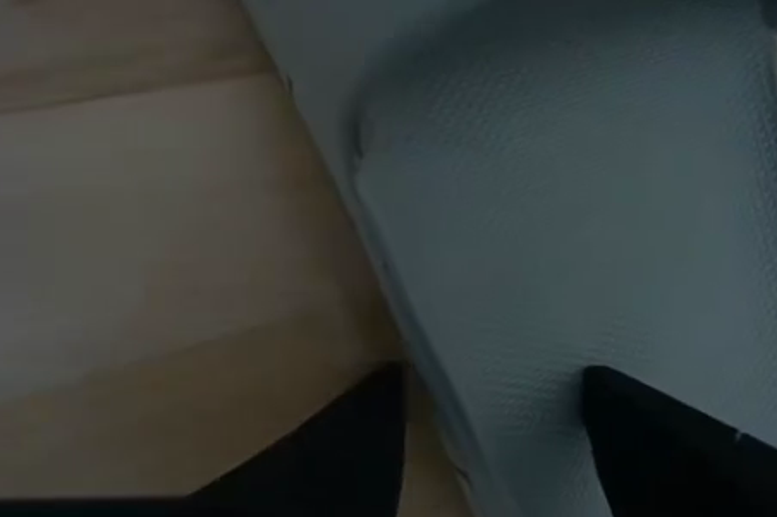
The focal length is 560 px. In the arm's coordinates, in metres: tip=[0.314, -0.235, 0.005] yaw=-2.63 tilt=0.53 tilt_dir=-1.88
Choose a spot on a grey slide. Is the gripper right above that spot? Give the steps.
Grey slide: pixel (545, 119)
Going straight down, the gripper lands at: (486, 391)
Gap right in the picture ~ 0.010 m
Gap up in the picture ~ 0.055 m
Picture right, in the arm's axes = (cos(yaw), sin(yaw)) = (cos(-2.63), sin(-2.63)) = (-0.872, -0.490)
Picture up, in the arm's axes = (-sin(yaw), cos(yaw)) = (0.490, -0.872)
Move = gap right * picture right + gap up * picture up = 0.010 * (-0.872, -0.490) + 0.055 * (0.490, -0.872) = (0.018, -0.053) m
New position = tip + move = (0.314, -0.235) + (0.018, -0.053) = (0.332, -0.288) m
Length of the move = sqrt(0.018**2 + (-0.053)**2) = 0.056 m
Lined up (within 0.02 m)? 0.056 >= 0.02, so no
